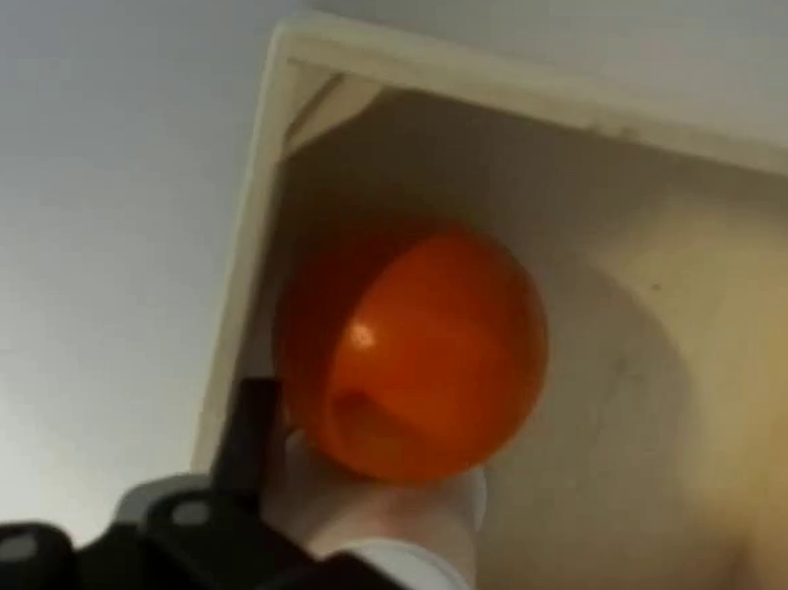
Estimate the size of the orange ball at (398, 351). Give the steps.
True size ~ 4.8 cm
Edges: (275, 351), (547, 351)
Size in pixels = 547 - 275 = 272 px
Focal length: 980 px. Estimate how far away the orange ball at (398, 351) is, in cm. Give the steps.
Depth = focal length * true size / size in pixels = 980 * 4.8 / 272 = 17.3 cm
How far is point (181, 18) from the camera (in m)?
0.192
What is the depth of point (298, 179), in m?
0.199
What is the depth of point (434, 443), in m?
0.170
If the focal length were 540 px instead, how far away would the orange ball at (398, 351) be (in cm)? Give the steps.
Depth = focal length * true size / size in pixels = 540 * 4.8 / 272 = 9.5 cm
